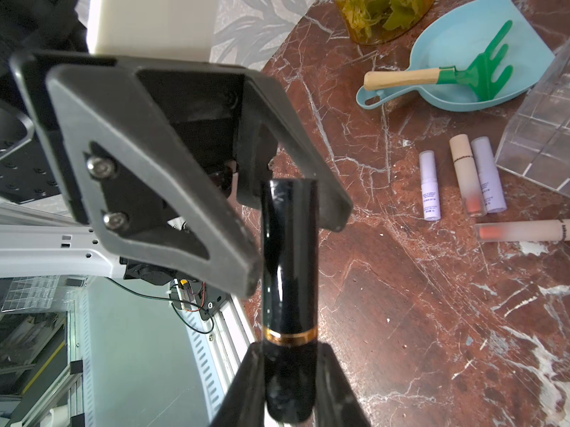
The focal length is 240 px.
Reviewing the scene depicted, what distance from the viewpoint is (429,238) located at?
0.287 m

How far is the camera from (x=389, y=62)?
37.7 cm

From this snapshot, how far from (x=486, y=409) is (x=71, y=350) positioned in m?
0.924

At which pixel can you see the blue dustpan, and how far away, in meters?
(446, 48), 0.331 meters

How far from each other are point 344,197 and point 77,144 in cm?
9.6

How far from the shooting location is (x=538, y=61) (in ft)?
0.887

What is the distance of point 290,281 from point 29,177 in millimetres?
196

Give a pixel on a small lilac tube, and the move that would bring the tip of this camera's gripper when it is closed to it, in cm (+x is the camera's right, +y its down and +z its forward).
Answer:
[429, 186], offset (17.1, -8.2, 19.2)

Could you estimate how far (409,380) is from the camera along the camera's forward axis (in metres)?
0.263

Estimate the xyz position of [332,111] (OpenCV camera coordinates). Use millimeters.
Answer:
(81, -163, 412)

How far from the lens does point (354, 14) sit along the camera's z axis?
1.247 ft

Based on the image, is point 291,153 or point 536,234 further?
point 536,234

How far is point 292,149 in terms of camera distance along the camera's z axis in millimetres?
110

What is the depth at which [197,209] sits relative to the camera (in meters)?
0.068

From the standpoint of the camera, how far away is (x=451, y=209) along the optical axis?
0.926 ft

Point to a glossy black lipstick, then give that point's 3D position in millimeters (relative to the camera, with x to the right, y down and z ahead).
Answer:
(289, 259), at (1, 14, 76)

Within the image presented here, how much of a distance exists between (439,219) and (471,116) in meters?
0.129

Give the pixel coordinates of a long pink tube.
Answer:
(542,230)

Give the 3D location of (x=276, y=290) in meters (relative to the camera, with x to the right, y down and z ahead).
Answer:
(-0.003, 0.023, 0.078)

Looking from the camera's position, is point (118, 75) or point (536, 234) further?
point (536, 234)

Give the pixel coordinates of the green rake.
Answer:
[487, 70]

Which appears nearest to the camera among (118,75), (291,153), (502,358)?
(118,75)

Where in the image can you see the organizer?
[564,148]
